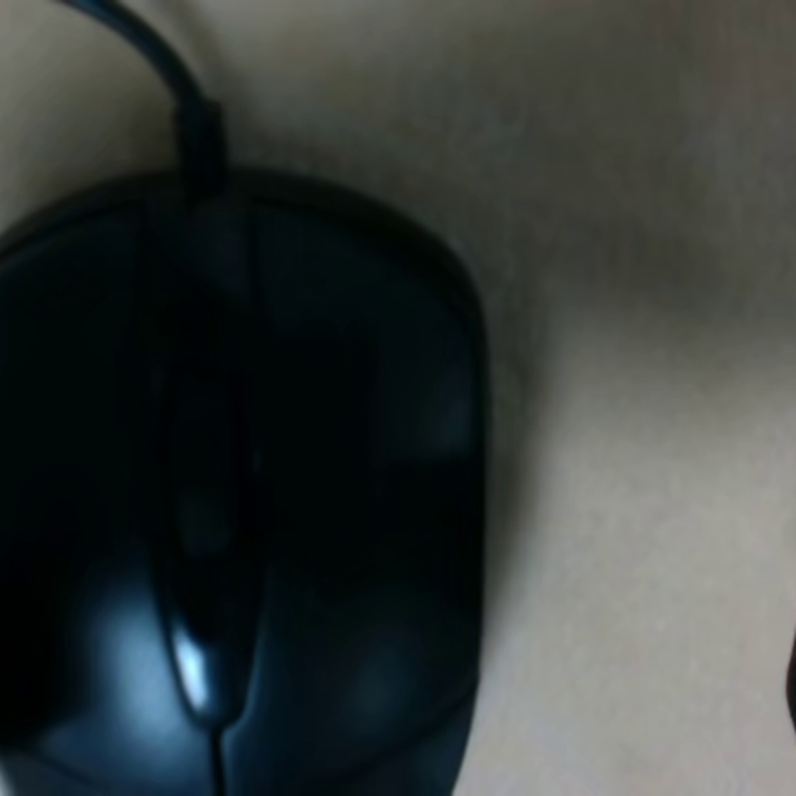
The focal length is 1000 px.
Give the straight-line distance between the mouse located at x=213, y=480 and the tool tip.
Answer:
3.2 cm
